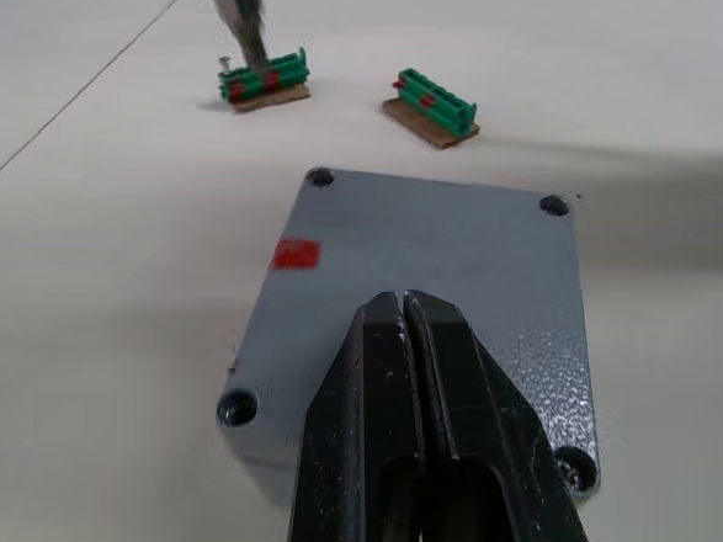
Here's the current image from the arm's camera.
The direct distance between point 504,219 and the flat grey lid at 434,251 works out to 2.1 centimetres.
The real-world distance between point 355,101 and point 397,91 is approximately 2.5 centimetres.
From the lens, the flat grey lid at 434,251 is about 11.7 centimetres away.
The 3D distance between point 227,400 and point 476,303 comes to 5.7 centimetres.
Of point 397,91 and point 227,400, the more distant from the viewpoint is point 397,91.
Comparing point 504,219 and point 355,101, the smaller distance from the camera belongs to point 504,219.
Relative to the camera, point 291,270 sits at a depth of 11.5 centimetres.
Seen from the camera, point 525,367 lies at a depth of 9.8 centimetres.
